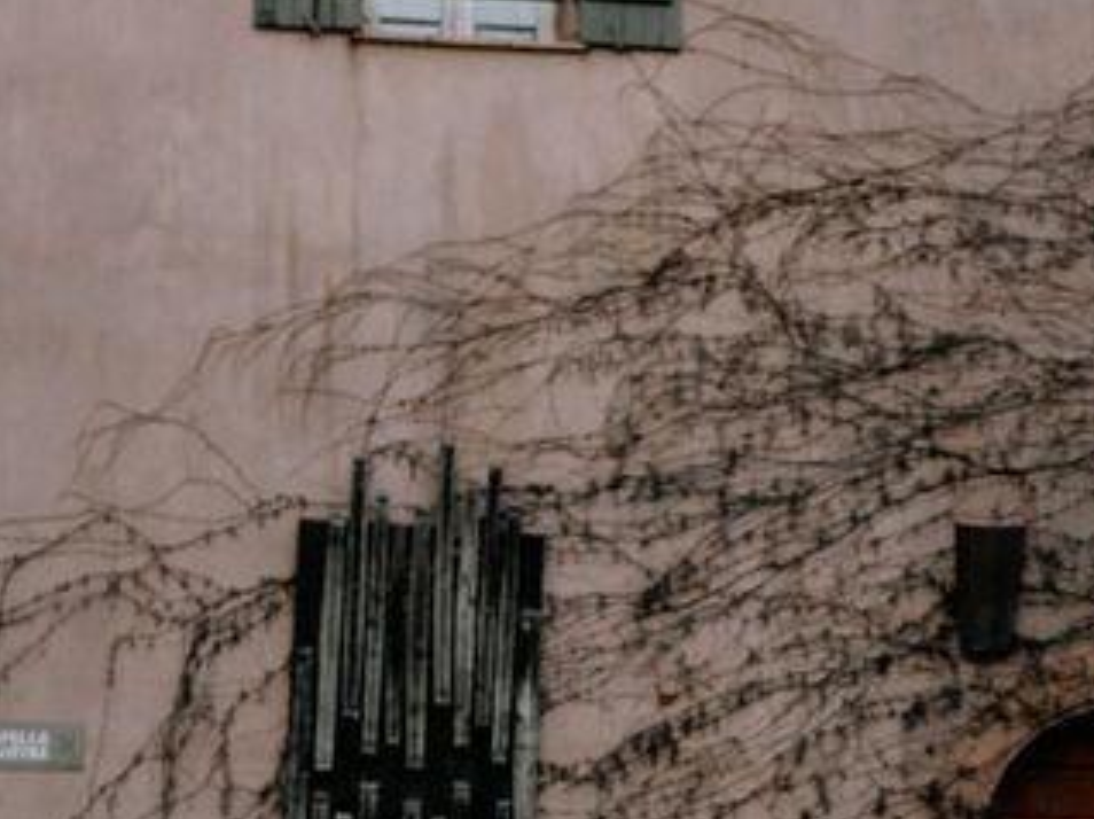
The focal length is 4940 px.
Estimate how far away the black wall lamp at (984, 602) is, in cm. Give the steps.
Edges: (991, 524), (983, 663)
Actual size ≈ 40.9 cm
Size in pixels = √((991 − 983)² + (663 − 524)²) = 139 px
Distance = focal length × actual size ÷ size in pixels = 4940 × 40.9 ÷ 139 = 1453.6 cm
